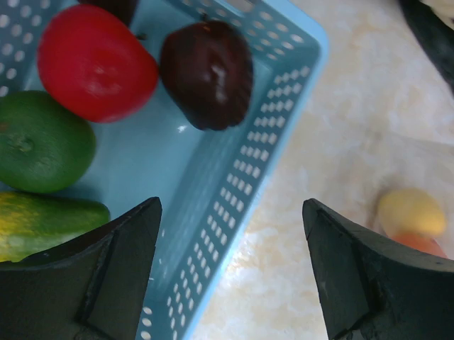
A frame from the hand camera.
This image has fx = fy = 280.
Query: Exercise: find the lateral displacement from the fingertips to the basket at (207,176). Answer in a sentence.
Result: That's 2.5cm left.
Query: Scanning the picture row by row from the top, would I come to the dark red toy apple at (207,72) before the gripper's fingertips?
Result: Yes.
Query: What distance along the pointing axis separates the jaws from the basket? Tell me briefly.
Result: Something like 9.4cm.
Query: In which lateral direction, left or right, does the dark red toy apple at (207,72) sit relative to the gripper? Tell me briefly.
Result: Left, as far as I can tell.
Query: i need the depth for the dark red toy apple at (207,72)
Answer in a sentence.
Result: The camera is 19.7cm from the dark red toy apple at (207,72).
